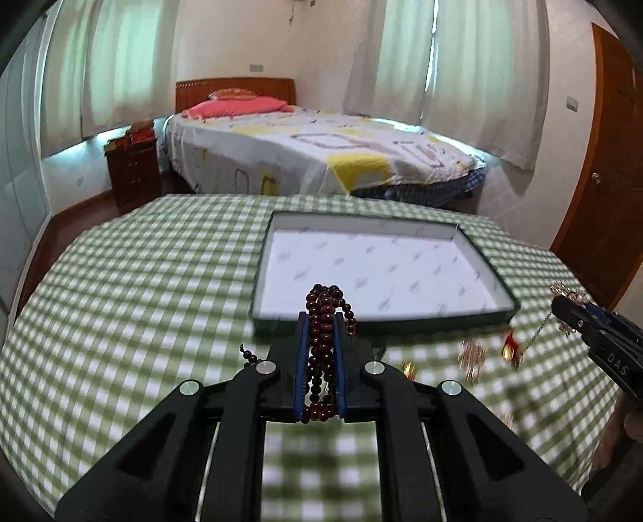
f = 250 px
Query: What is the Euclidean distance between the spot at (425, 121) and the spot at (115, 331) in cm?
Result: 200.8 centimeters.
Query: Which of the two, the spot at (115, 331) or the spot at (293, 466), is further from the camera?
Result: The spot at (115, 331).
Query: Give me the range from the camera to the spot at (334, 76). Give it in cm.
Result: 198.1 centimeters.
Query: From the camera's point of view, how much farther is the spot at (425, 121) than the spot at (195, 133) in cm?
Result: 40.3 centimeters.
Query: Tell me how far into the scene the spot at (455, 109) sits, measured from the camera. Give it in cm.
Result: 127.9 centimeters.
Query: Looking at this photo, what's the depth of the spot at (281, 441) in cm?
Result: 15.2 centimeters.
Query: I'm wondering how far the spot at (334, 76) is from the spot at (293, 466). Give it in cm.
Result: 271.9 centimeters.
